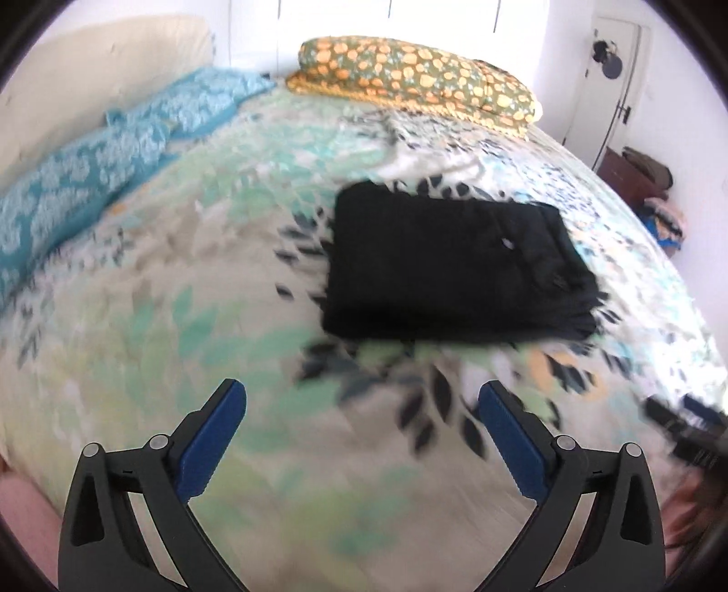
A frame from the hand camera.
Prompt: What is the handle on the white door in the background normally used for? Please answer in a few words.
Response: Opening and closing the door

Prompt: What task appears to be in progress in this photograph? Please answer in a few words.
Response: Folding a black garment

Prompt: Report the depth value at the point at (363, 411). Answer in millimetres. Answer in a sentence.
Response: From the viewpoint of this photo, the point at (363, 411) is 197 millimetres away.

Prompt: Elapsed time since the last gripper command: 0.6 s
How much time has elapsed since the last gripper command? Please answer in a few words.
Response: 0.6 s

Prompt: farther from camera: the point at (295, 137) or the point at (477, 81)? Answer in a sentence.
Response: Seen from the camera, of the point at (295, 137) and the point at (477, 81) the further one is the point at (477, 81).

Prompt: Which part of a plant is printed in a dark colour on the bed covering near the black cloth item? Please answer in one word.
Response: Leaves

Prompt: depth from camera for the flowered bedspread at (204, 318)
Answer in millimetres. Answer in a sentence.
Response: The depth of the flowered bedspread at (204, 318) is 238 millimetres.

